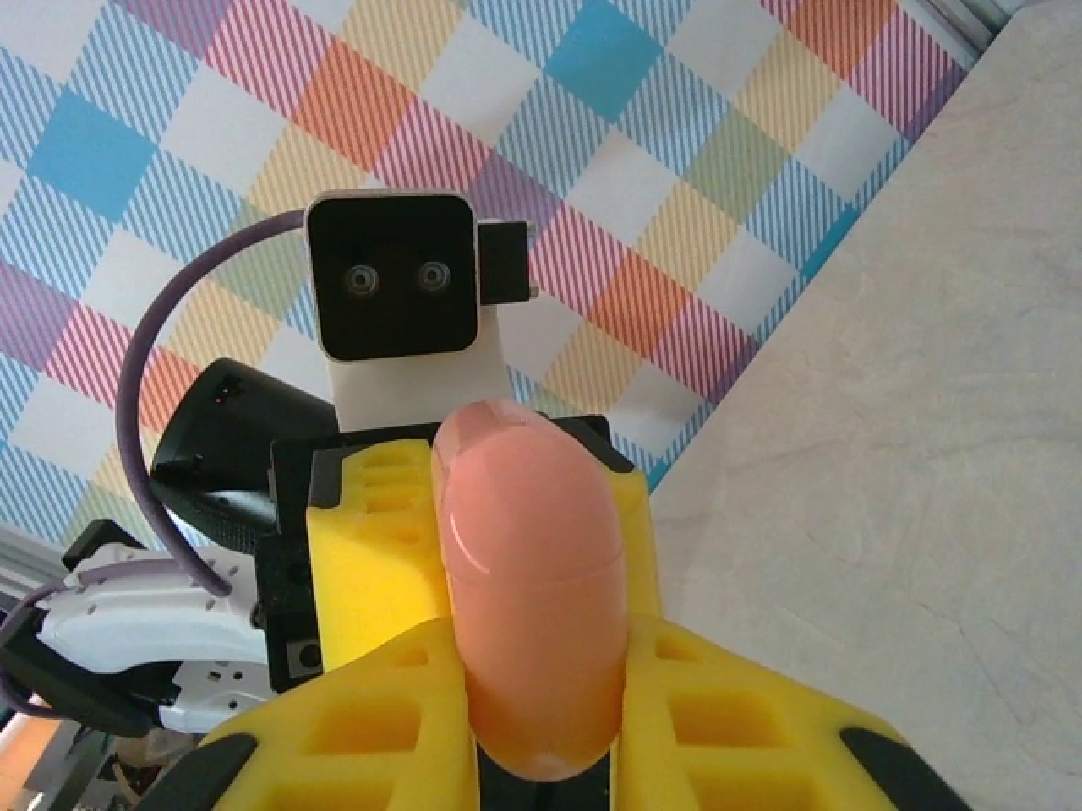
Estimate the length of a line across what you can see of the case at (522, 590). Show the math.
Real size ≈ 2.1 cm
Endpoints: (451, 602), (626, 573)
Apparent size = sqrt((626 - 451)^2 + (602 - 573)^2) = 177 px
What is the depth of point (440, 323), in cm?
17.3
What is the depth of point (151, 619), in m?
0.347
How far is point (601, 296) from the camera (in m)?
0.714
